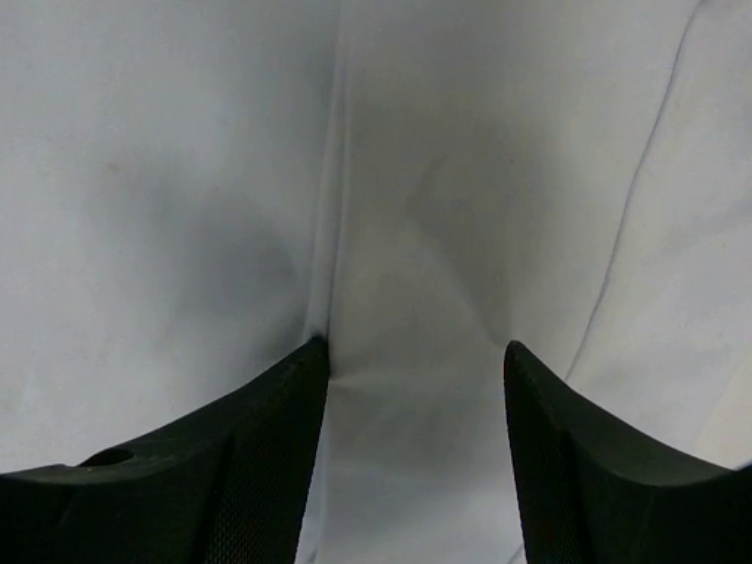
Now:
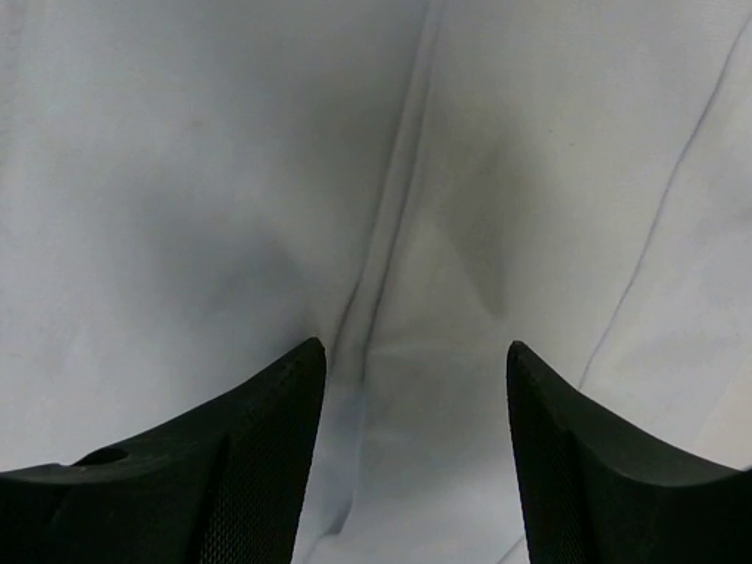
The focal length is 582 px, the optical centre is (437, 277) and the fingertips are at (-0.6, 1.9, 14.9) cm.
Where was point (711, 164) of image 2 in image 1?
[673, 170]
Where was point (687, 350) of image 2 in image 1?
[670, 364]
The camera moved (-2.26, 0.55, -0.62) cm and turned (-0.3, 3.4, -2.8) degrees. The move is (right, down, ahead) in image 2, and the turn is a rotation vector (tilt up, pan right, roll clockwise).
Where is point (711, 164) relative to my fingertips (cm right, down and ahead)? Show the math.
Same point in image 1: (673, 170)
Lens distortion: small
Without the rotation = (673, 170) rotated by (0.3, -3.4, 2.8) degrees = (639, 180)
Disparity in x = 639 - 711 = -72 px
Pixels from centre = 639 - 437 = 202 px
Depth = (focal length * move right - pixels from centre * move ahead) / disparity = (582 * (-2.26) - 202 * (-0.62)) / (-72) = (-1315.32 - (-125.24)) / (-72) = -1190.08 / (-72) = 16.5 cm
Right of the camera = (x - centre x) * depth / focal length = (711 - 437) * 16.5 / 582 = 7.8 cm
Down from the camera = (y - centre y) * depth / focal length = (164 - 277) * 16.5 / 582 = -3.2 cm
From the fingertips = (right, down, depth) - fingertips = (7.8, -3.2, 16.5) - (-0.6, 1.9, 14.9) = (8.4, -5.1, 1.6) cm
Between the fingers? no
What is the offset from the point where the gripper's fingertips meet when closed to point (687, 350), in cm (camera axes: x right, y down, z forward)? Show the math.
Same point in image 1: (670, 364)
Lens distortion: small
Without the rotation = (670, 364) rotated by (0.3, -3.4, 2.8) degrees = (626, 369)
Disparity in x = 626 - 687 = -61 px
Pixels from centre = 626 - 437 = 189 px
Depth = (focal length * move right - pixels from centre * move ahead) / disparity = (582 * (-2.26) - 189 * (-0.62)) / (-61) = (-1315.32 - (-117.18)) / (-61) = -1198.14 / (-61) = 19.6 cm
Right of the camera = (x - centre x) * depth / focal length = (687 - 437) * 19.6 / 582 = 8.4 cm
Down from the camera = (y - centre y) * depth / focal length = (350 - 277) * 19.6 / 582 = 2.5 cm
From the fingertips = (right, down, depth) - fingertips = (8.4, 2.5, 19.6) - (-0.6, 1.9, 14.9) = (9.0, 0.6, 4.7) cm
Between the fingers? no
